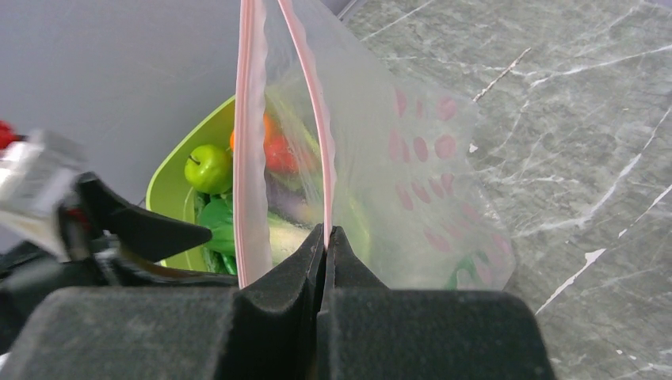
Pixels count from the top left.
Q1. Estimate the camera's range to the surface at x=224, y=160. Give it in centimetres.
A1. 54.0 centimetres

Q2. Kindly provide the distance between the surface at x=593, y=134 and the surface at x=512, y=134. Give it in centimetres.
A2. 8.5 centimetres

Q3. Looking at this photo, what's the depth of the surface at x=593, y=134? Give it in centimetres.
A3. 39.4 centimetres

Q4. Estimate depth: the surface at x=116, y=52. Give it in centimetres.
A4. 47.6 centimetres

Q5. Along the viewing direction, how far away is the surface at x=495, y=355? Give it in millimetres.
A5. 29 millimetres

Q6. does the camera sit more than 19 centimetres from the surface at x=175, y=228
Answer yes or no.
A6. yes

